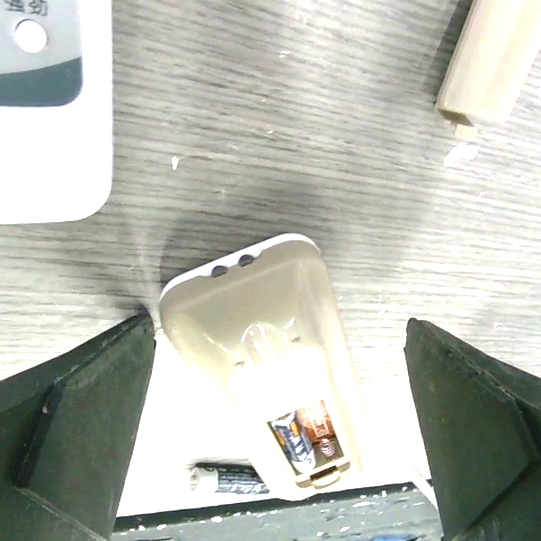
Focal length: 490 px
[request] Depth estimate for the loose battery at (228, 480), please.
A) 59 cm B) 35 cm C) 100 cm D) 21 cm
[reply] D) 21 cm
